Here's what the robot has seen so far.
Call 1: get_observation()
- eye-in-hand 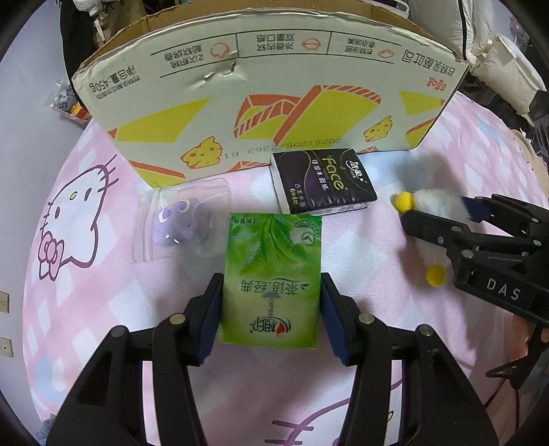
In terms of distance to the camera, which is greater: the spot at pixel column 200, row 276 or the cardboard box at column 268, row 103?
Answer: That would be the spot at pixel column 200, row 276.
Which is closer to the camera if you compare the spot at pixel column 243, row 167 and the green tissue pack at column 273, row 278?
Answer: The green tissue pack at column 273, row 278 is nearer the lens.
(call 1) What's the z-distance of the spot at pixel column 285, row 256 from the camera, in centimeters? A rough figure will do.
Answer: 11 cm, roughly.
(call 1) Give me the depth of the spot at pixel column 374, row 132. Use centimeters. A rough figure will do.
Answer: 13 cm, roughly.
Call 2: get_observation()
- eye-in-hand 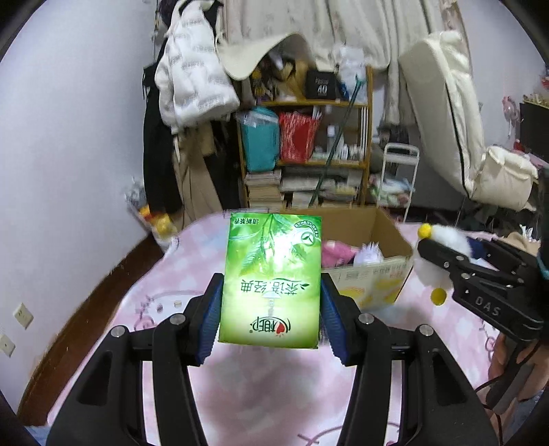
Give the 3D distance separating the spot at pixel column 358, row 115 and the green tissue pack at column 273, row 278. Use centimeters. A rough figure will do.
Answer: The distance is about 130 cm.
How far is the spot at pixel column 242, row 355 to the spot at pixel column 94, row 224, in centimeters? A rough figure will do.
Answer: I'd say 100 cm.
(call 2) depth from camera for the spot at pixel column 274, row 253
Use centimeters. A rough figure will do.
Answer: 11 cm, roughly.
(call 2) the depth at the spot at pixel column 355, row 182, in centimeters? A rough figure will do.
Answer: 113 cm or so.
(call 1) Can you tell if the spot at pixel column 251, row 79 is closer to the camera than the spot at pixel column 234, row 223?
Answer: Yes
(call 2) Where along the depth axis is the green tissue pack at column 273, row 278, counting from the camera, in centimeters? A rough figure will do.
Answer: About 10 cm.
